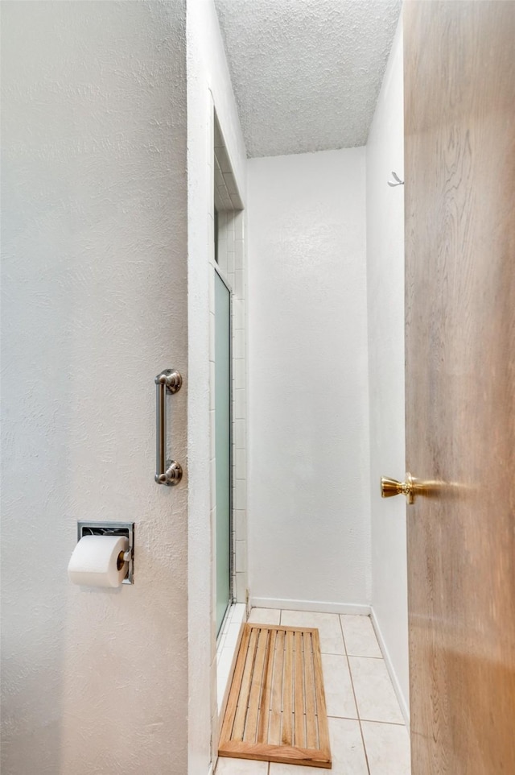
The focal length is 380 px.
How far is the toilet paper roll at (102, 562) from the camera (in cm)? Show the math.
Endpoints: (69, 561), (128, 561)
Real size ≈ 14.2 cm
Size in the image = 128 − 69 = 59 px
Distance from the camera = focal length × real size / size in the image = 380 × 14.2 / 59 = 91.5 cm
